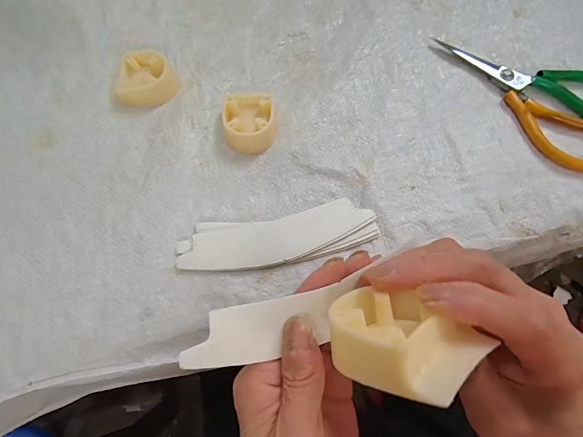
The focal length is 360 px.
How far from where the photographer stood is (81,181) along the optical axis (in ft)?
1.033

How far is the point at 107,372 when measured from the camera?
10.64 inches

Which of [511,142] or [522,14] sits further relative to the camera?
[522,14]

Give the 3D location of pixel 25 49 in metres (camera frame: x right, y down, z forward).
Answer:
(-0.270, -0.171, 0.363)

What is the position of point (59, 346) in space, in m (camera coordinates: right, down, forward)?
(-0.173, 0.096, 0.268)

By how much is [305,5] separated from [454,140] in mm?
211

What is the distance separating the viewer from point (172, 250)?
0.291 m

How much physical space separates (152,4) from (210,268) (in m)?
0.296

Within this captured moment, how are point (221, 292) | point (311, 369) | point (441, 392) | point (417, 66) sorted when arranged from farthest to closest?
point (417, 66)
point (221, 292)
point (311, 369)
point (441, 392)

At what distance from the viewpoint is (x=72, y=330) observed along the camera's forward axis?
271mm

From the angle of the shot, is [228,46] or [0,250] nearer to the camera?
[0,250]

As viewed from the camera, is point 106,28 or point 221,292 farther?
point 106,28

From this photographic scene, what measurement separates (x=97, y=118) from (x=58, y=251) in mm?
128

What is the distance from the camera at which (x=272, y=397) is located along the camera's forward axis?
16.8 centimetres

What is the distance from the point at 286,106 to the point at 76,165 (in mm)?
196

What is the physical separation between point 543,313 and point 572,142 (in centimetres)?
26.5

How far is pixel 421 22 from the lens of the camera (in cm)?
36.8

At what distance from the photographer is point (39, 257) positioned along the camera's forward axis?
292 millimetres

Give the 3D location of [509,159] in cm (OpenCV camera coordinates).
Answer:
(19.2, -5.2, 31.5)

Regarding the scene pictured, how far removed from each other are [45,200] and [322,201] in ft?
0.784

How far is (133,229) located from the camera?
30.0 cm

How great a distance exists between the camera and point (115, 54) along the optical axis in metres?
0.363

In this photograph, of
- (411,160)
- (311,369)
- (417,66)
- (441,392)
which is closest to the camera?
(441,392)
